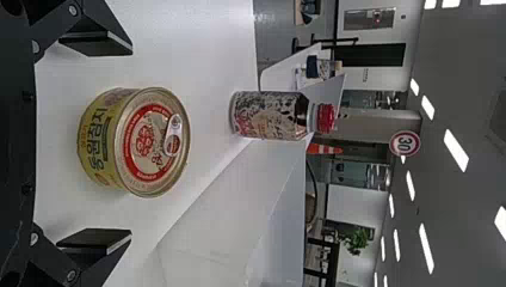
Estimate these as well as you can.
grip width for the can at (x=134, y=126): 3.1 inches
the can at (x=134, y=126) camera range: 6.3 inches
